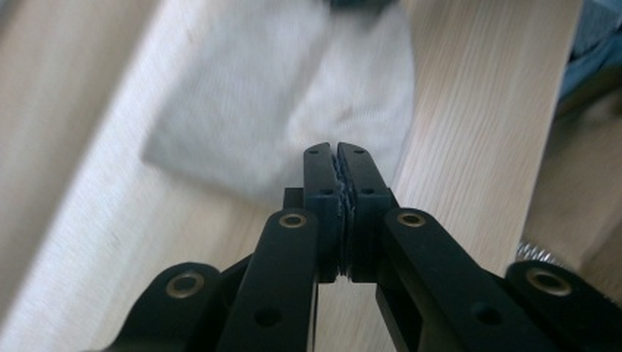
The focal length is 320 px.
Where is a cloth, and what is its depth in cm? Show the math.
Position in the image: (297, 81)
Edges: (170, 96), (412, 108)
Span in pixels = sqrt((412 - 170)^2 + (108 - 96)^2) = 242 px
Physical span: about 9.7 cm
Distance from the camera = focal length * physical span / span in pixels = 320 * 9.7 / 242 = 12.8 cm
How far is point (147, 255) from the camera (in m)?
0.12
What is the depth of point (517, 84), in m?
0.14
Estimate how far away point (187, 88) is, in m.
0.12
